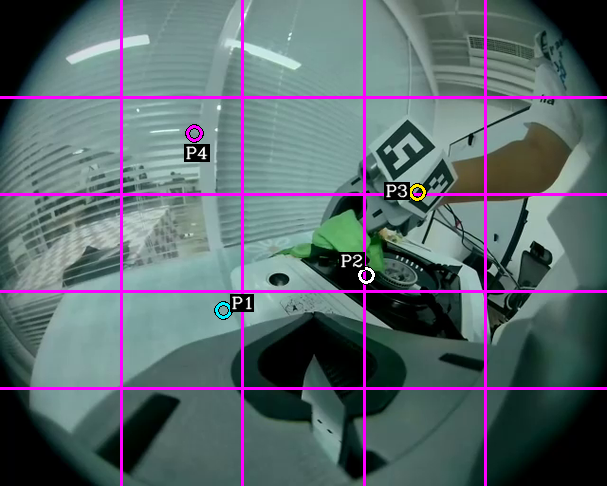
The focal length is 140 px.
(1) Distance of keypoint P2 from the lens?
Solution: Roughly 7 in from the viewpoint.
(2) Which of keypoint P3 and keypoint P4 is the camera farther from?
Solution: keypoint P4
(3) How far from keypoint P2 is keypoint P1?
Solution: ~9 in
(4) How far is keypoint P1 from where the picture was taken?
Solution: Keypoint P1 sits about 8 in away.
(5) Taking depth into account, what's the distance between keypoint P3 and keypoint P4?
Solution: Close to 16 in.
